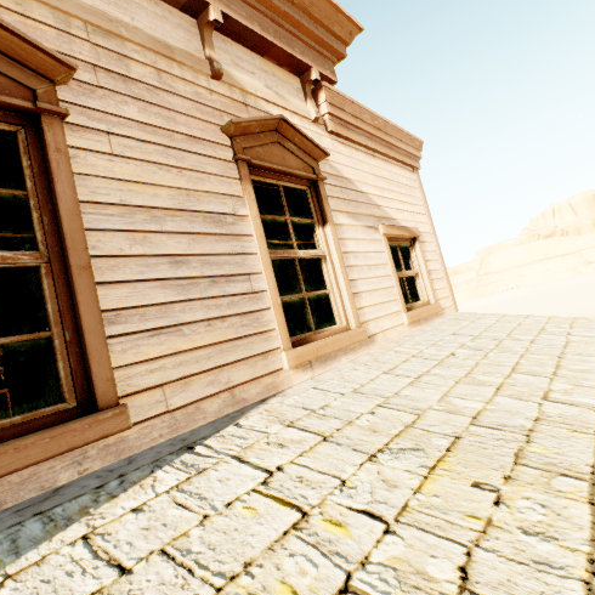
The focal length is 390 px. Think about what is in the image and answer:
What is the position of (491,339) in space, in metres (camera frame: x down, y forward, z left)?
(0.48, 4.38, -2.28)

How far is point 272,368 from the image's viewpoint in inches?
123

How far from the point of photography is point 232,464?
2038 millimetres

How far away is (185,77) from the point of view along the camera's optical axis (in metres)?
3.15

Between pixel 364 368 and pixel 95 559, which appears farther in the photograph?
pixel 364 368

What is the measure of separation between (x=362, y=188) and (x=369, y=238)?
0.71m

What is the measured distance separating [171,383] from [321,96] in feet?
12.2

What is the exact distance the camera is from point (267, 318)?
3199mm

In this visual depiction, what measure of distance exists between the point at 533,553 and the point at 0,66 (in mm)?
3282

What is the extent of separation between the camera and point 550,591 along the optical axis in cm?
113

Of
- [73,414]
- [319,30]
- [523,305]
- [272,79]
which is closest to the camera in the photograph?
[73,414]

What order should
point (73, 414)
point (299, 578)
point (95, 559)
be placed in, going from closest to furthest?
1. point (299, 578)
2. point (95, 559)
3. point (73, 414)

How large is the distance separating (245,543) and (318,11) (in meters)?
4.94

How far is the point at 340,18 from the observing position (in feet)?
14.7

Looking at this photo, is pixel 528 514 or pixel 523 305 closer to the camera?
pixel 528 514

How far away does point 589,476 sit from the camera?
1.67 metres

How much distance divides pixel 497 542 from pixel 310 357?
215 cm

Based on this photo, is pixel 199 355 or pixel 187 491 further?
pixel 199 355

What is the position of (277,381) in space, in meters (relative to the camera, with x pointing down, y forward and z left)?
(0.66, 3.12, 0.14)

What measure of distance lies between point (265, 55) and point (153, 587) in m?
4.35

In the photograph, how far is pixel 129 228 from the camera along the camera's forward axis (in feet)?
8.25

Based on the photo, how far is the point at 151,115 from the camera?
2828 mm

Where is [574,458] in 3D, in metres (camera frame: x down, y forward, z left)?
(0.79, 1.82, -1.37)
